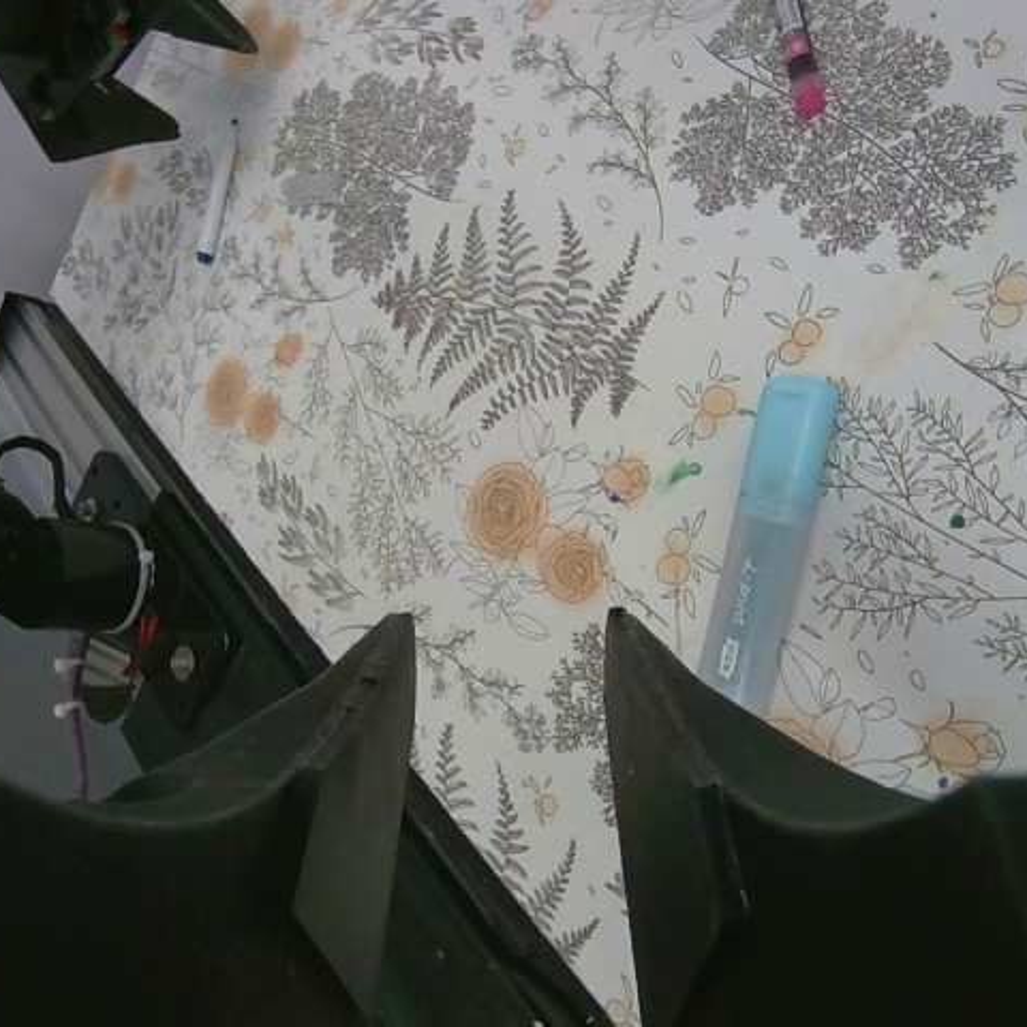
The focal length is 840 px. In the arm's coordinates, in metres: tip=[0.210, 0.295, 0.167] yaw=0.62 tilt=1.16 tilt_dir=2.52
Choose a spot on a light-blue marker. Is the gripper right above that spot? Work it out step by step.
Light-blue marker: pixel (782, 482)
Going straight down, the gripper lands at: (798, 652)
Gap right in the image ≈ 0.004 m
Gap up in the image ≈ 0.051 m
Image right, in the arm's axes = (cos(yaw), sin(yaw)) = (cos(0.62), sin(0.62)) = (0.814, 0.581)
Image up, in the arm's axes = (-sin(yaw), cos(yaw)) = (-0.581, 0.814)
Move = gap right * image right + gap up * image up = 0.004 * (0.814, 0.581) + 0.051 * (-0.581, 0.814) = (-0.026, 0.044) m
Target = tip + move = (0.210, 0.295) + (-0.026, 0.044) = (0.184, 0.339) m
Distance to move = sqrt((-0.026)^2 + 0.044^2) = 0.051 m
Lined up (within 0.02 m)? 0.051 >= 0.02, so no
